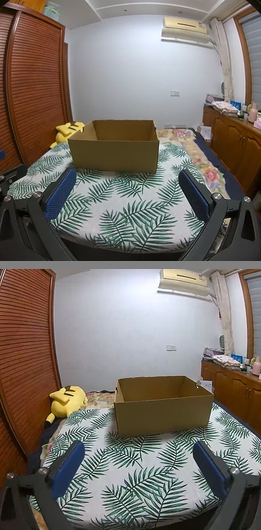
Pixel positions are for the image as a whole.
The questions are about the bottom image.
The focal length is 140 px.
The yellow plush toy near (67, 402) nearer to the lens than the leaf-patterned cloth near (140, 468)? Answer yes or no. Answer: No.
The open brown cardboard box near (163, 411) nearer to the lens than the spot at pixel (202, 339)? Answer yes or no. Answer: Yes.
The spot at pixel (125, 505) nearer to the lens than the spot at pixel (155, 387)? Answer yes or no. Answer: Yes.
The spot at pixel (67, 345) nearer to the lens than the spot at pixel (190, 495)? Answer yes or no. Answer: No.
